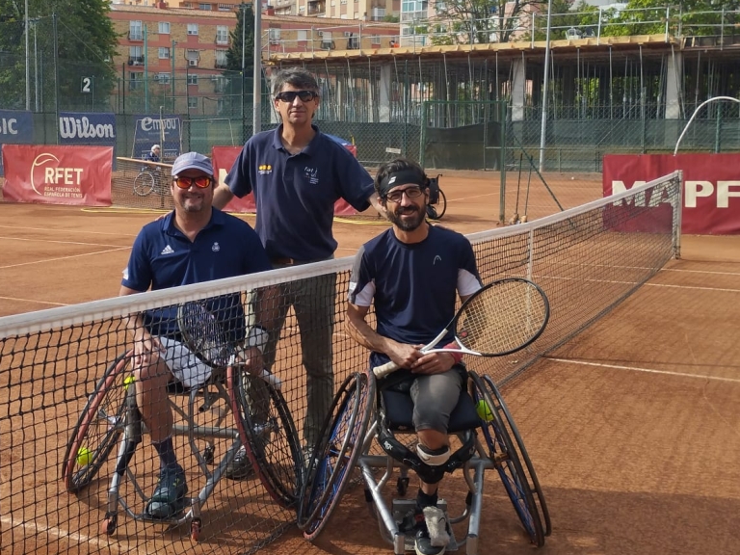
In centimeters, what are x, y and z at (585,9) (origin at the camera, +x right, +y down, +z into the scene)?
(1405, -1750, 6437)

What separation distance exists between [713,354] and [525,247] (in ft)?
5.81

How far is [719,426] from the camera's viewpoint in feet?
20.0

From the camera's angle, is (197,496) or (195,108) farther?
(195,108)

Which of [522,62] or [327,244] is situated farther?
[522,62]

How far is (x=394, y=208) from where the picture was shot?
4238mm

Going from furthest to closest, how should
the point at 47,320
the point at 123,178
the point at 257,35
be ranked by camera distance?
the point at 123,178, the point at 257,35, the point at 47,320

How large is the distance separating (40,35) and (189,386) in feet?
140

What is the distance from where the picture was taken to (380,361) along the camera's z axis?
435 centimetres

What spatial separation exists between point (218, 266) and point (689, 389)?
12.7ft

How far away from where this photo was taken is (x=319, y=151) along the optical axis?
509cm

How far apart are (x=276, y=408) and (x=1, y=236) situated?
1335 cm

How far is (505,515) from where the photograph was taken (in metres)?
4.68

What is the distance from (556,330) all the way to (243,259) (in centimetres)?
469

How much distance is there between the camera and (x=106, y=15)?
76.6 meters

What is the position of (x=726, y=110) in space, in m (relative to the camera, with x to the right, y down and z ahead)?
(14.29, -6.71, 39.47)

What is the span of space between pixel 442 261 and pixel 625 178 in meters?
13.6

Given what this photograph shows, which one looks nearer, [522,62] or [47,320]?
[47,320]

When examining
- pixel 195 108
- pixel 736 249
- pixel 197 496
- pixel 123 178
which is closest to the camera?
pixel 197 496

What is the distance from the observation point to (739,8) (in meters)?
49.6

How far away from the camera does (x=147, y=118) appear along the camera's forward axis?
113ft

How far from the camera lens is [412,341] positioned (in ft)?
14.1

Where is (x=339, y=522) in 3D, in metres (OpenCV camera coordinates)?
(-0.14, 1.13, 4.57)
